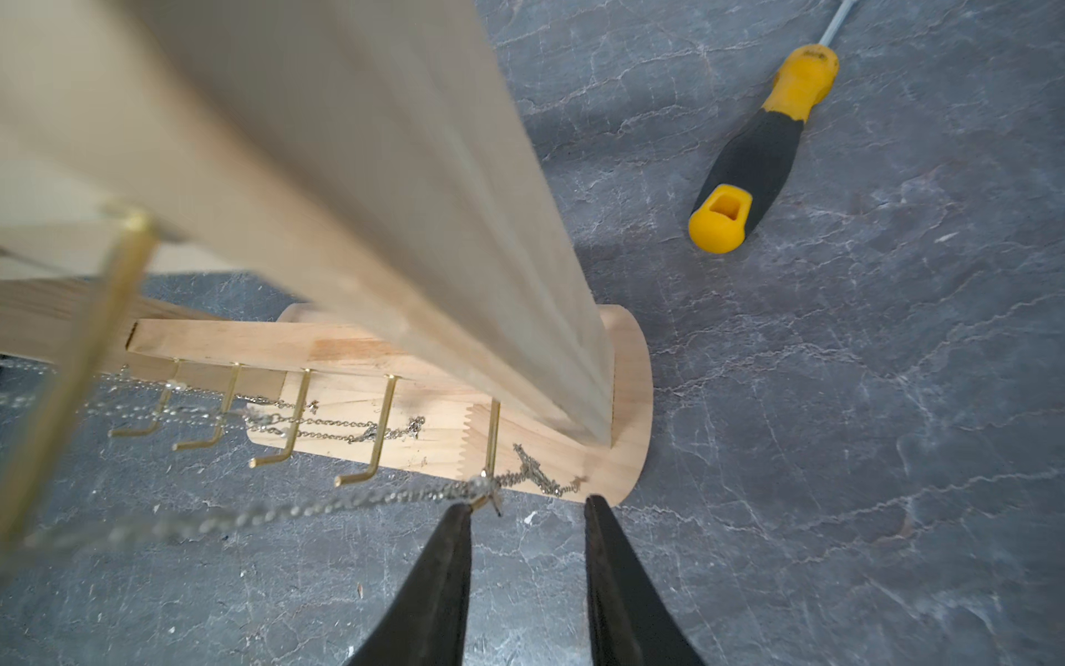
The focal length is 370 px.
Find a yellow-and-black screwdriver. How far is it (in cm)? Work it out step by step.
Location: (755, 156)
Opposite edges: (702, 249), (828, 46)
Apparent span = √((828 - 702)² + (249 - 46)²) = 239 px
Physical span ≈ 11.5 cm
Distance = focal length · physical span / apparent span = 370 · 11.5 / 239 = 17.8 cm
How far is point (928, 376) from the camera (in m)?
0.153
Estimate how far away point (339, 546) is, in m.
0.211
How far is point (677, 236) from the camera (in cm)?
20.5
